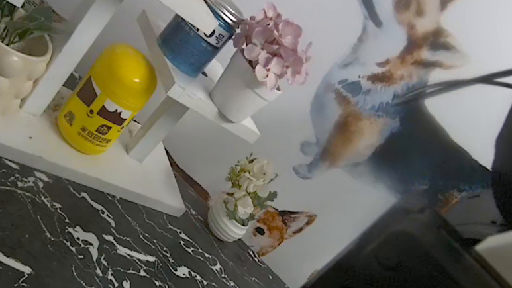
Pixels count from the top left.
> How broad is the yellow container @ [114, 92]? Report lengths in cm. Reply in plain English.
Side to side, the width of the yellow container @ [114, 92] is about 6.8 centimeters.
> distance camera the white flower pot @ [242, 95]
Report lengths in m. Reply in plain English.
In this image, the depth of the white flower pot @ [242, 95] is roughly 0.491 meters.
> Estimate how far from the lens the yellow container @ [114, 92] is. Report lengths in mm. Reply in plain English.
The range from the camera to the yellow container @ [114, 92] is 490 millimeters.
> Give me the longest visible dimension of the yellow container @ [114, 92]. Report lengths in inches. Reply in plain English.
Measured along its longest side, the yellow container @ [114, 92] is about 5.2 inches.
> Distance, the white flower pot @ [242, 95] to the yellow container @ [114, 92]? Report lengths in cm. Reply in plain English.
The distance of the white flower pot @ [242, 95] from the yellow container @ [114, 92] is about 14.1 centimeters.
